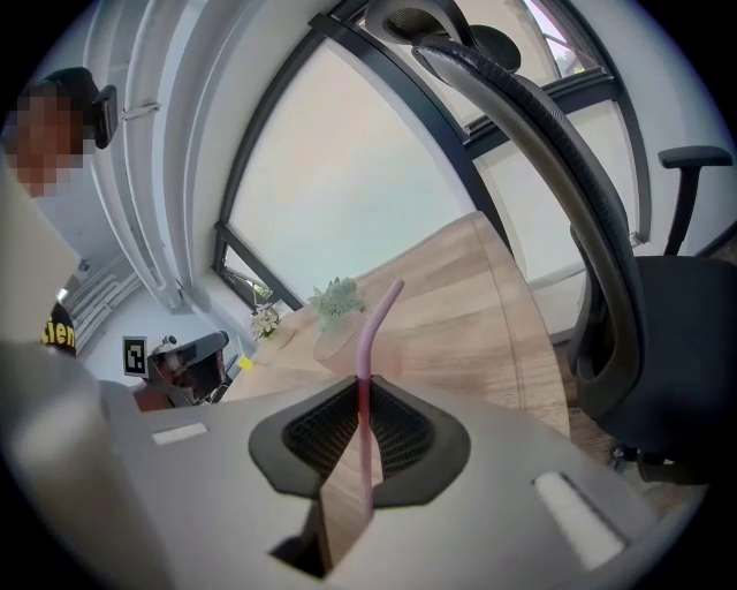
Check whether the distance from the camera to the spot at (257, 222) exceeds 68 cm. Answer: yep
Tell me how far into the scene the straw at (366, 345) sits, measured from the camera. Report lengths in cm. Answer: 11.0 cm
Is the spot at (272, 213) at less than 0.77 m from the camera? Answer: nope
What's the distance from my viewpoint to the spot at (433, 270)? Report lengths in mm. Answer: 356 mm
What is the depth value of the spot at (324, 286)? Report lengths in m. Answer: 1.393 m
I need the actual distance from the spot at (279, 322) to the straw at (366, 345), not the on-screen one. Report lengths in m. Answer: 0.697 m
